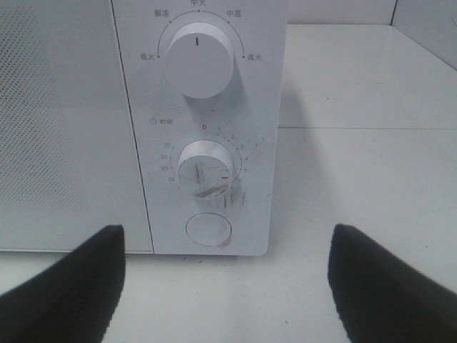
Along the gripper's pointing direction, how far is the fingertip plane from the round door button at (x=208, y=229)? Report lengths in cm. Tell me briefly.
Answer:
About 13.8 cm along the axis.
In this image, how far are the gripper's fingertips from the larger power knob at (x=198, y=66)? Report lengths in cm. Tell me briefly.
Answer:
Estimated at 10.6 cm.
hmm, the round door button at (x=208, y=229)... left of my hand or right? Tell me briefly.
Answer:
It's left for the round door button at (x=208, y=229).
